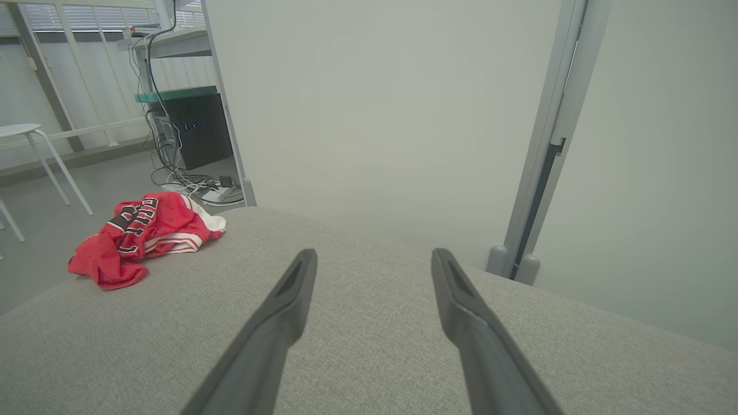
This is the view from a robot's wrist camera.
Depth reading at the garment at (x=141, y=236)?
42.5 cm
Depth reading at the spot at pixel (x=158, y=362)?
27.9 cm
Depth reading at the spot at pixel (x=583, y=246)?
58.0 cm
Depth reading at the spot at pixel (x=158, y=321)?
32.5 cm
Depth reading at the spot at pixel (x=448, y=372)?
26.0 cm
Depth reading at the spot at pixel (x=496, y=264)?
70.3 cm
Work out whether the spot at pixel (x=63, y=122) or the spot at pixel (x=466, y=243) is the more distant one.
The spot at pixel (x=63, y=122)
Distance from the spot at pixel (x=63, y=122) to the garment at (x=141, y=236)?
307.8 cm
